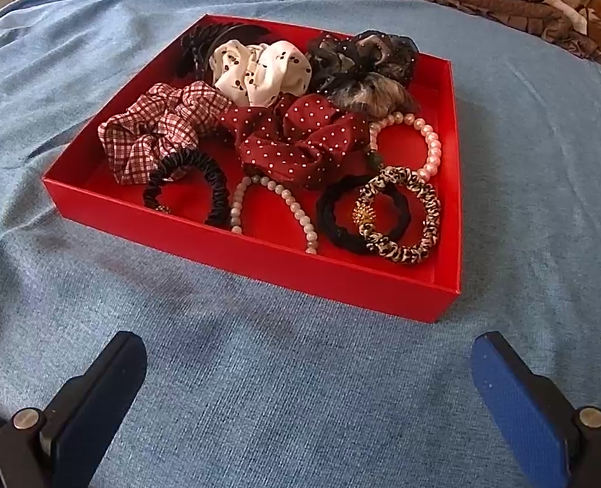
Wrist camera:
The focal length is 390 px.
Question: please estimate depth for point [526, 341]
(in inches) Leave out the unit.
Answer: 7.4

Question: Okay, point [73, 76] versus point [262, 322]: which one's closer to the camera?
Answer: point [262, 322]

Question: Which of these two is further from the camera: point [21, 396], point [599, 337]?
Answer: point [599, 337]

